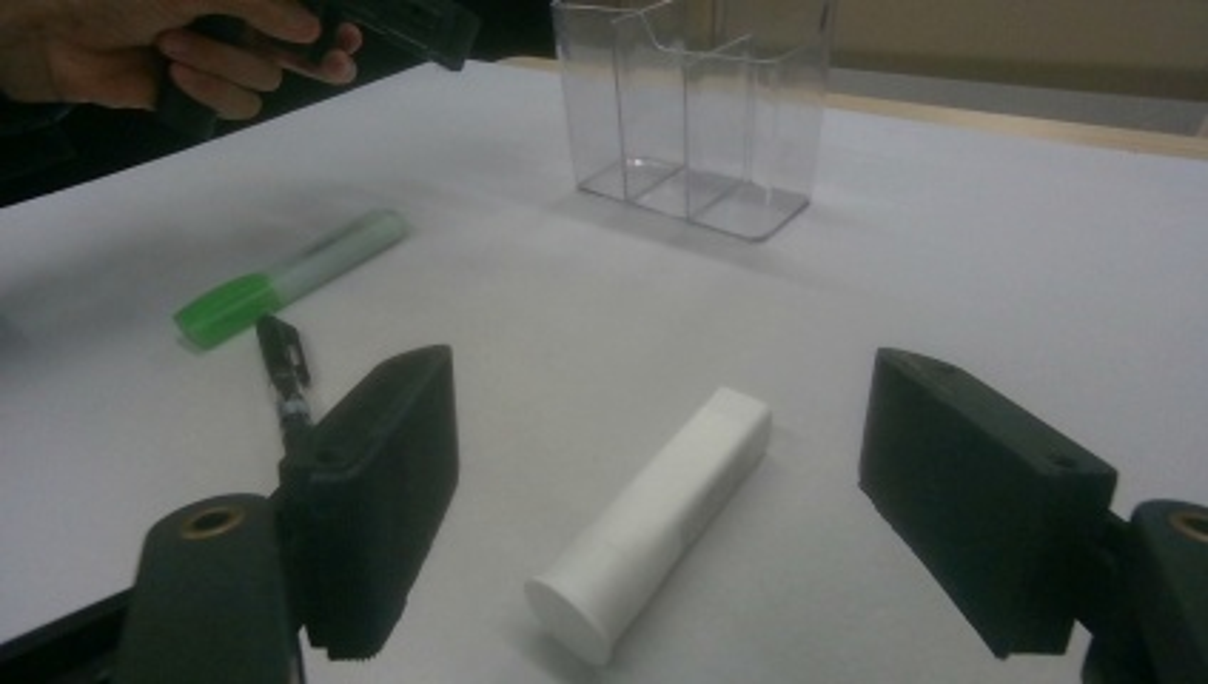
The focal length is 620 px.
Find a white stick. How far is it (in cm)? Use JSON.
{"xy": [656, 520], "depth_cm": 16.1}
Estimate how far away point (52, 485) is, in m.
0.221
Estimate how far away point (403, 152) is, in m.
0.447
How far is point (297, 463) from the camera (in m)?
0.066
